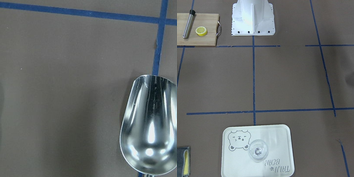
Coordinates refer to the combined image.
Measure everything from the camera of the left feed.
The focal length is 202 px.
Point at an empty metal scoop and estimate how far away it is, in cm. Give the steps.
Position in the image: (152, 128)
Edges: (148, 175), (160, 77)
Span in the image = √((160 - 148)² + (175 - 77)²) = 99 px
True span ≈ 15.2 cm
Depth = focal length · true span / span in the image = 202 · 15.2 / 99 = 31.0 cm
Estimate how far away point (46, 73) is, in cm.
34.3
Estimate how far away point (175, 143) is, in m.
0.308
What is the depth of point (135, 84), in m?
0.321
